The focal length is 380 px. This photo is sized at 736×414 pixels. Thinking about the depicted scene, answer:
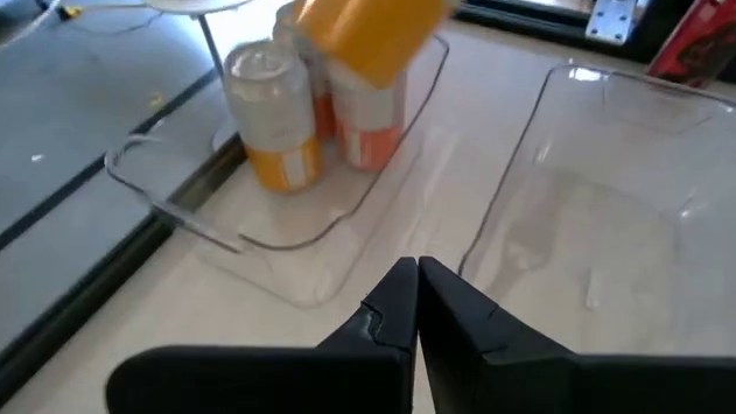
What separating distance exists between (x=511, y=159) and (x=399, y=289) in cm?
34.6

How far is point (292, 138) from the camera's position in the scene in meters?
0.305

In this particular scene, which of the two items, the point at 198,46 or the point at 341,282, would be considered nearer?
the point at 341,282

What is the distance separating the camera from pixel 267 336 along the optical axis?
0.929ft

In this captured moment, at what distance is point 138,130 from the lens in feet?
5.774

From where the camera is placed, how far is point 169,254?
327 mm

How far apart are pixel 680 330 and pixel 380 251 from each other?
23.8 centimetres

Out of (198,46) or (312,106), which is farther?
(198,46)

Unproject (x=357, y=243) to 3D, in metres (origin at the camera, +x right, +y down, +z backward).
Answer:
(-0.009, 0.032, -0.331)

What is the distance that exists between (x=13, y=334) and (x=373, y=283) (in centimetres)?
26.7

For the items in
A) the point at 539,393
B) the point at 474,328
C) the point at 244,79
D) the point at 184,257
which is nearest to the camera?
the point at 539,393

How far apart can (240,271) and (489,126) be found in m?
0.304

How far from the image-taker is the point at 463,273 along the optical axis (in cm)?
31.3

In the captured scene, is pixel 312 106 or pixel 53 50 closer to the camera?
pixel 312 106

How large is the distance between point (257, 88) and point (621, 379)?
0.926 feet

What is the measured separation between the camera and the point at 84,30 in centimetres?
232.1

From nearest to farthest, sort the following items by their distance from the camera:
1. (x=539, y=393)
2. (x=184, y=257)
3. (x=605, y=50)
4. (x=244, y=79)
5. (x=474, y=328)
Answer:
(x=539, y=393) < (x=474, y=328) < (x=244, y=79) < (x=184, y=257) < (x=605, y=50)

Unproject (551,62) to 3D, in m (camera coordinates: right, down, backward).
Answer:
(0.247, -0.195, -0.505)

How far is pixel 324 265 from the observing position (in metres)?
0.319

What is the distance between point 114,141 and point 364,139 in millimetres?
1812

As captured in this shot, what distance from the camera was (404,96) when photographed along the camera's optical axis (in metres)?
0.325

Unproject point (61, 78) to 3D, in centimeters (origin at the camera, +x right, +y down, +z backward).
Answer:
(-164.0, -68.6, -201.6)

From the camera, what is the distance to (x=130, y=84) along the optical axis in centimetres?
197.8
